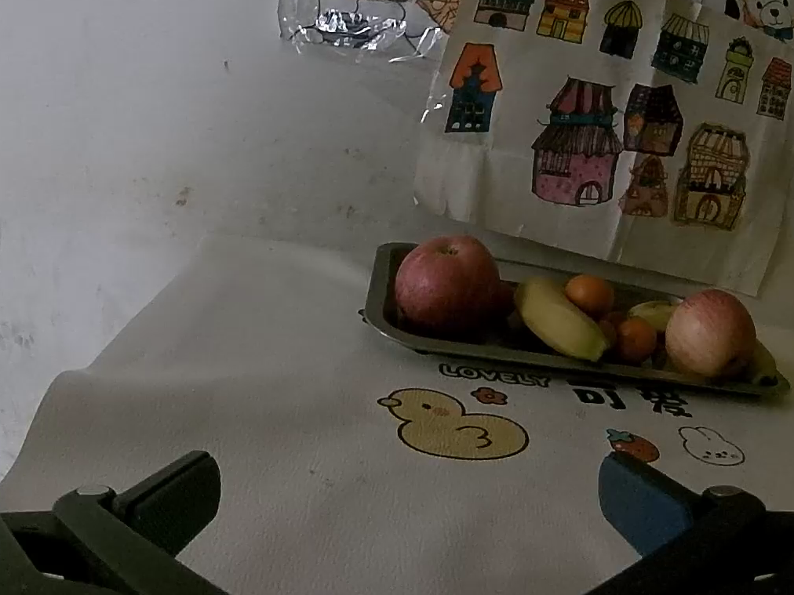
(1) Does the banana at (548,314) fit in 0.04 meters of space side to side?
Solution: Yes.
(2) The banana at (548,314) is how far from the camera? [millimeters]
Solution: Approximately 355 millimeters.
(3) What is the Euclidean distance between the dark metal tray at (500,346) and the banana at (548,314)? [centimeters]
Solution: Approximately 3.5 centimeters.
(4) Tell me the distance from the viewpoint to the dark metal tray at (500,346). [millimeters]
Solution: Approximately 362 millimeters.
